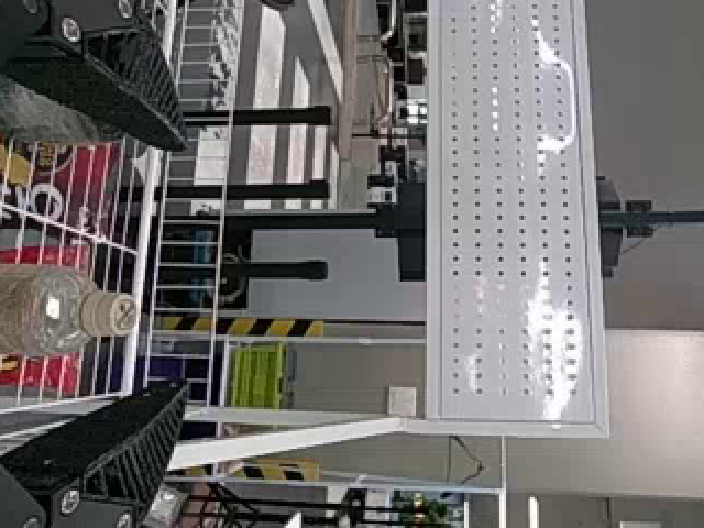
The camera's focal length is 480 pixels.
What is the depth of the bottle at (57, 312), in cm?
32.4
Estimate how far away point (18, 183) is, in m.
0.550
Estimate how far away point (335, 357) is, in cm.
215.8
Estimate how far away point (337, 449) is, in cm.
207.2
